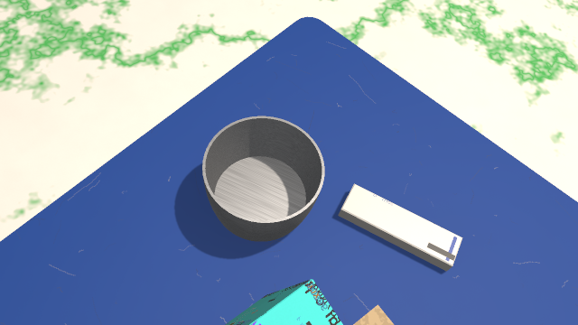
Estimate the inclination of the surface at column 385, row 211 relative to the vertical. ~90°
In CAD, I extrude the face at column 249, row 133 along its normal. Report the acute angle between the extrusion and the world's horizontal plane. ~4°
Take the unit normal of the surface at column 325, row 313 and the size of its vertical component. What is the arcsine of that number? ~76°
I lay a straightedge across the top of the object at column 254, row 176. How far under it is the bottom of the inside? ~4.4 cm
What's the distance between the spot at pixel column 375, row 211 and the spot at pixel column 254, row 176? ~9.2 cm
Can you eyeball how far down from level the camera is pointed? ~59°
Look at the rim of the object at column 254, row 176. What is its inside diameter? ~7.6 cm
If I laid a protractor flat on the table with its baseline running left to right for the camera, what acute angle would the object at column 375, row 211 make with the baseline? ~28°
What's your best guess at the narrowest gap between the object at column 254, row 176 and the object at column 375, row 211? ~2.1 cm
